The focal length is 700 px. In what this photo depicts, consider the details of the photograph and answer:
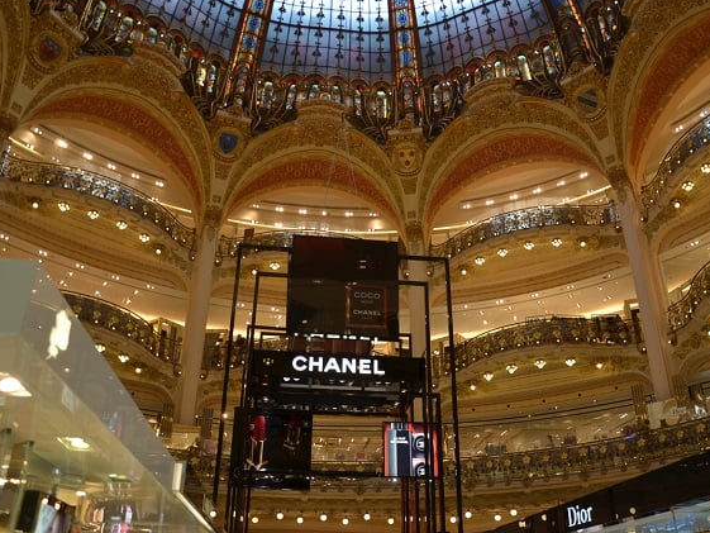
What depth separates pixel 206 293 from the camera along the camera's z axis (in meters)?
22.5

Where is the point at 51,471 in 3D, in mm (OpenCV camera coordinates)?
(-1709, 1155, 3997)

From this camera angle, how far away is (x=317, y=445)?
2152 centimetres

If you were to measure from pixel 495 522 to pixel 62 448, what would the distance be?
61.3 feet

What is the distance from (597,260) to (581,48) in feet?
23.2

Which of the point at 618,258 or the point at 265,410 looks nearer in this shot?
the point at 265,410

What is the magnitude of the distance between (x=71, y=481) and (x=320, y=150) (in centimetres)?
2050

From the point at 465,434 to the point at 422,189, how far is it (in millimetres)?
8572

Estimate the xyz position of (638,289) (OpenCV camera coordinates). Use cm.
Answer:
(813, 65, 1977)

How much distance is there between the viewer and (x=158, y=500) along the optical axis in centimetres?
522

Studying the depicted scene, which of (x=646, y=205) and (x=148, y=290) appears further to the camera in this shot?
(x=148, y=290)

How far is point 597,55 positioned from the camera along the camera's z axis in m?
21.3

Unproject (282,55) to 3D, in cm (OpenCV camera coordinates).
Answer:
(-258, -758, 2509)

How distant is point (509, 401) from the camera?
23853 mm

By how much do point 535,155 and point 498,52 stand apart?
3.69 metres

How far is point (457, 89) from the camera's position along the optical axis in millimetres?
23929

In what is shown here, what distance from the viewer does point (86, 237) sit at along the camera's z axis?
2367 cm

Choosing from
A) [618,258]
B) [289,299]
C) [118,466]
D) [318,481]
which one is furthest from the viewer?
[618,258]

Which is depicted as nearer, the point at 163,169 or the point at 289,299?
the point at 289,299

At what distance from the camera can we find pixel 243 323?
2606 cm

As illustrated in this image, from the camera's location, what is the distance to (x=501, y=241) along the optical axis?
74.9 feet

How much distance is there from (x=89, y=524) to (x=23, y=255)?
2003 cm

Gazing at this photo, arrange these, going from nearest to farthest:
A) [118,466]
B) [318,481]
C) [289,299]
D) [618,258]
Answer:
[118,466], [289,299], [318,481], [618,258]
